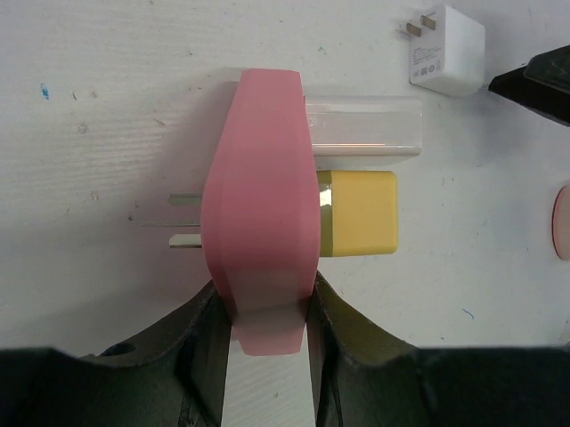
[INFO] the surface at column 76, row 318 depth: 15.4 centimeters
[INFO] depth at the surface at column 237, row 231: 9.1 centimeters
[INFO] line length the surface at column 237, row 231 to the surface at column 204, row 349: 3.2 centimeters
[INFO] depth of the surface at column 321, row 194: 15.7 centimeters
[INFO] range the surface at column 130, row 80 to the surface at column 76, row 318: 11.2 centimeters
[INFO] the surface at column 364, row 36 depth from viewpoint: 24.6 centimeters
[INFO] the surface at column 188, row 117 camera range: 17.9 centimeters
